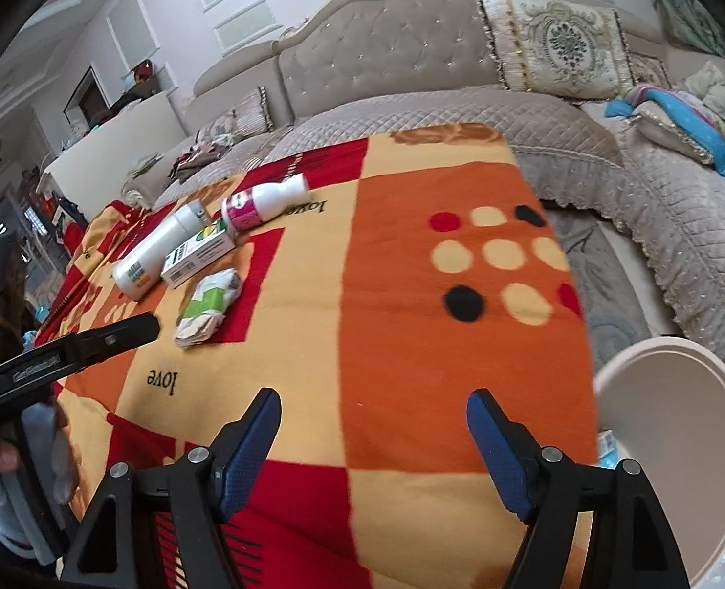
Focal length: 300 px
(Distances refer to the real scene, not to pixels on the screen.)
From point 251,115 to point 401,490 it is 1851 millimeters.
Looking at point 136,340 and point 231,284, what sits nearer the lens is point 136,340.
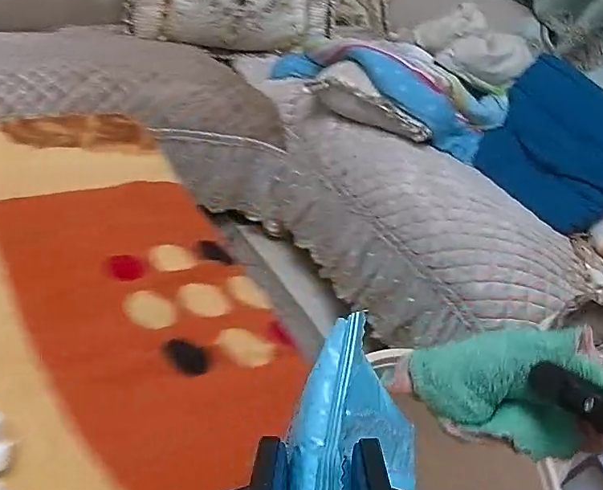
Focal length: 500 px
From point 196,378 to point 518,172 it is 1048 millimeters.
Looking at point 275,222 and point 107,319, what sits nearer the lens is point 107,319.
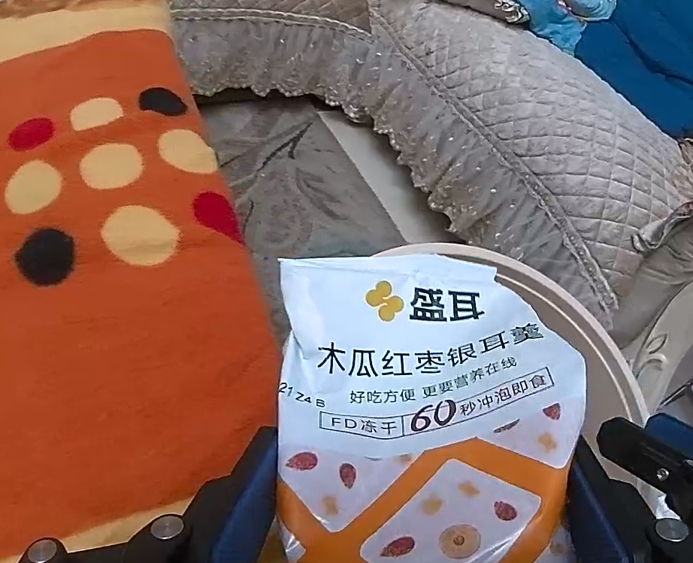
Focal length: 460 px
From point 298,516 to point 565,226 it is 619 millimeters.
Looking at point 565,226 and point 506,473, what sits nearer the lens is point 506,473.
